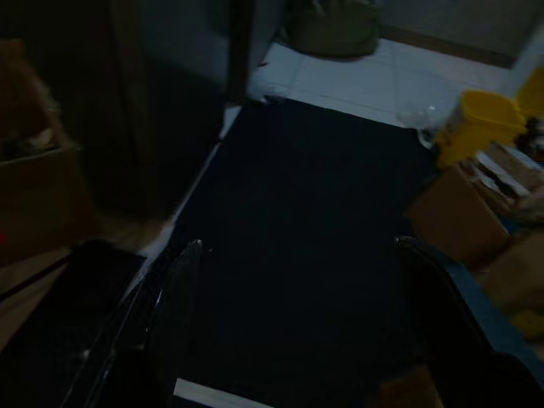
What's the distance from my viewpoint to point 408,111? Use a full sentence. Point 408,111 sits 1.474 metres from the camera.
What depth would a depth sensor at the camera report for point 2,307? Use a full sentence. In camera coordinates, point 2,307 has a depth of 0.815 metres.
What depth does the camera see point 101,33 at? Use a full sentence. Point 101,33 appears at a camera distance of 0.598 metres.
What depth would a depth sensor at the camera report for point 535,184? Use a full sentence. The z-distance from the camera to point 535,184 is 0.787 metres.
Need depth of point 294,271 from the camera. Use a full sentence. The z-distance from the camera to point 294,271 is 0.938 metres.
Does point 529,93 or point 505,232 sit farther from the camera? Use a full sentence. Between point 529,93 and point 505,232, the greater distance from the camera belongs to point 529,93.
